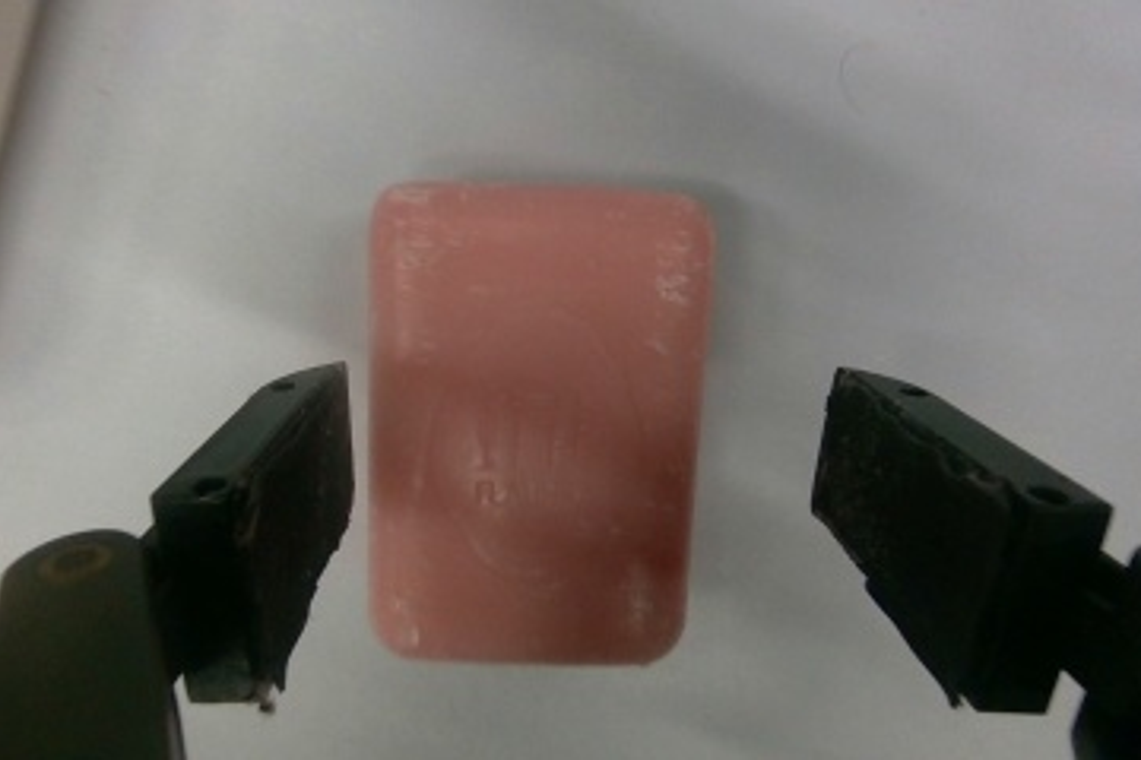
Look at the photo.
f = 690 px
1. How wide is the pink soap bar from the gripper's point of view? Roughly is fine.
about 51 millimetres
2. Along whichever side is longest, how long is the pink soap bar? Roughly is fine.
about 74 millimetres
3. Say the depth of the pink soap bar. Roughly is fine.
about 101 millimetres
